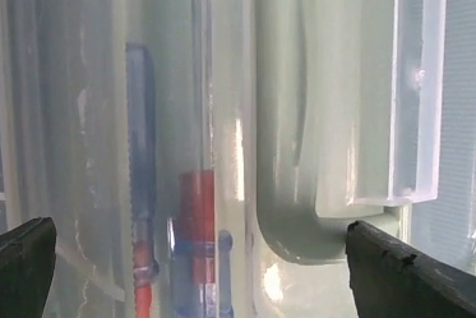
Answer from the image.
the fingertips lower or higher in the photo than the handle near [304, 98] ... lower
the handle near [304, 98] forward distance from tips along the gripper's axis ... 2.5 centimeters
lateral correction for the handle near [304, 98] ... right
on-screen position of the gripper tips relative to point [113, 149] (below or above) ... below
